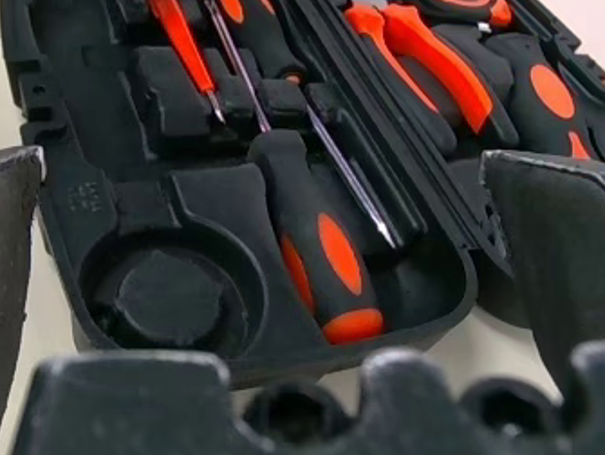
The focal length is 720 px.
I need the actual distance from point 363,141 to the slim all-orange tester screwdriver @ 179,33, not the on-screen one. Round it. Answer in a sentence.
The direct distance between point 363,141 and the slim all-orange tester screwdriver @ 179,33 works out to 9cm.
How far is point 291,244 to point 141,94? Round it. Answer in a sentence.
distance from point 291,244 to point 141,94 is roughly 9cm
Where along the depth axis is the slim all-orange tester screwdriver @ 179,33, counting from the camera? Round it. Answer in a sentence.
The estimated depth of the slim all-orange tester screwdriver @ 179,33 from the camera is 31cm.
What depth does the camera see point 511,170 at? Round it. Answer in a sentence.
Point 511,170 has a depth from the camera of 10cm.
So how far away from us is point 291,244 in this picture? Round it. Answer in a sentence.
The distance from the camera to point 291,244 is 25cm.
